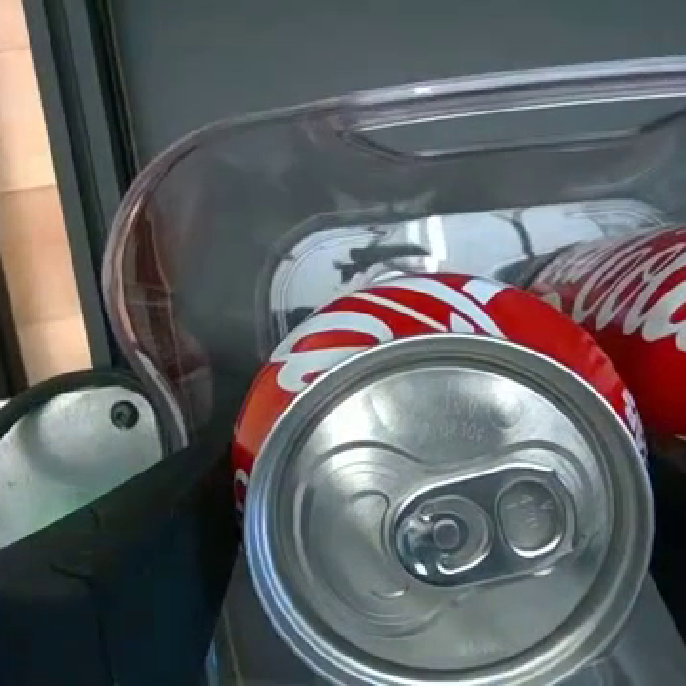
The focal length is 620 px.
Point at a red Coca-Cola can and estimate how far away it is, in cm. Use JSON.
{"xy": [439, 484], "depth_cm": 8.3}
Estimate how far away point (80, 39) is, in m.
0.20
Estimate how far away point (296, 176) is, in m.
0.21
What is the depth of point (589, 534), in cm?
8.3
